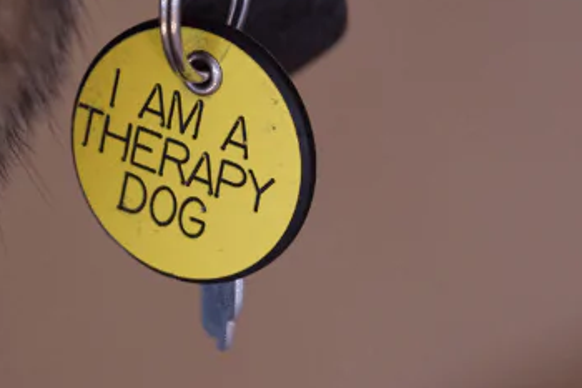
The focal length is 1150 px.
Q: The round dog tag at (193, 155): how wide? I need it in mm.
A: Approximately 31 mm.
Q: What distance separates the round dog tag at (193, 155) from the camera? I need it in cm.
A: I'd estimate 13.4 cm.
